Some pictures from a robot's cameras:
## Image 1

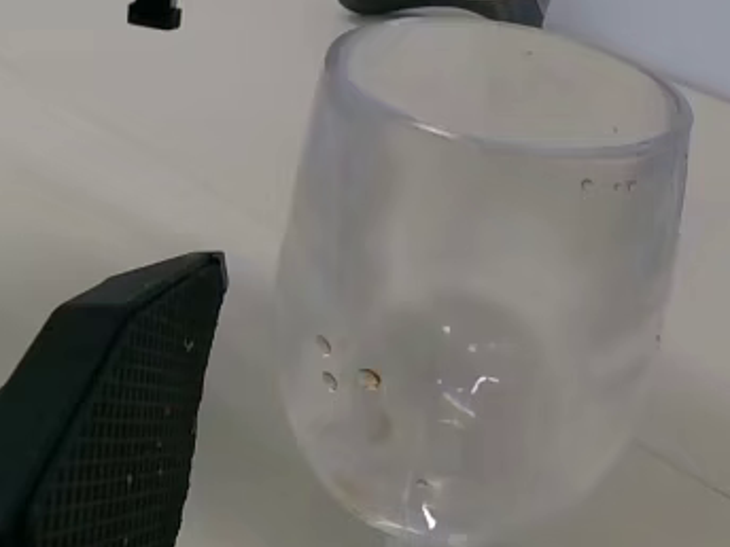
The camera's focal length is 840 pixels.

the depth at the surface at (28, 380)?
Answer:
0.07 m
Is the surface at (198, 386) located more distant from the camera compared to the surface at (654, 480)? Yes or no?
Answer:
No
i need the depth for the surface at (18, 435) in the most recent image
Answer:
0.07 m
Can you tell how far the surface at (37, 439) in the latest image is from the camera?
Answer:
0.06 m
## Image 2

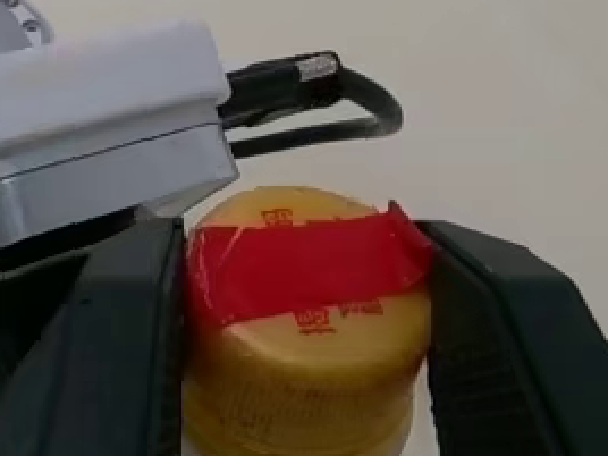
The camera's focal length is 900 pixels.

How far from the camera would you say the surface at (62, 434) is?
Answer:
0.06 m
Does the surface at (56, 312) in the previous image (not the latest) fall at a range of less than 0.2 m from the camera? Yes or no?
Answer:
Yes
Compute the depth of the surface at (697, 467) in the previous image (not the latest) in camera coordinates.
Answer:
0.30 m
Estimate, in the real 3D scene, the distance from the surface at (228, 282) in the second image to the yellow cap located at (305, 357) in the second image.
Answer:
0.01 m
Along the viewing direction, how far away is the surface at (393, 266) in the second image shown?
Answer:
0.09 m
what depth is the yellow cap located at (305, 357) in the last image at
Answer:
0.08 m
